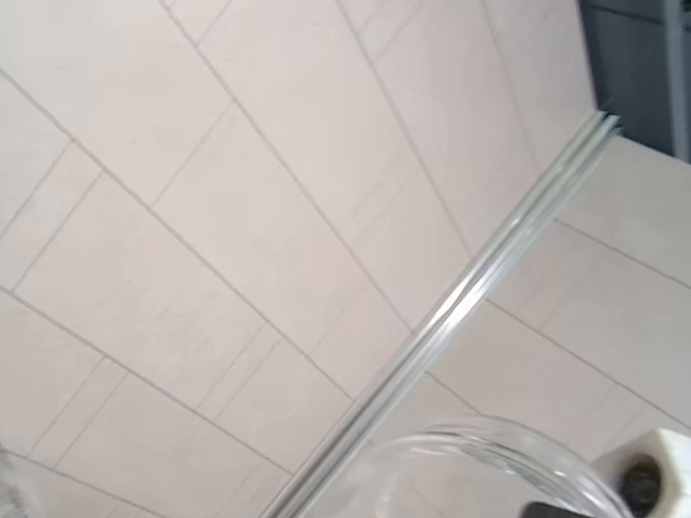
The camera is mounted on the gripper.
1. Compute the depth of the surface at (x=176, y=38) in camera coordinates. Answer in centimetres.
Roughly 56.6 cm.
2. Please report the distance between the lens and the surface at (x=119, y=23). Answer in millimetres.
Roughly 529 mm.
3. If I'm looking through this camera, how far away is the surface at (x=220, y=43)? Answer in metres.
Roughly 0.597 m.
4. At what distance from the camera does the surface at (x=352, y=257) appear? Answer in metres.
Roughly 0.818 m.
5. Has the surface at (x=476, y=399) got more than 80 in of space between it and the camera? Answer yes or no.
No.
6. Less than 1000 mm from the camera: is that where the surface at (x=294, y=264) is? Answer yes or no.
Yes.
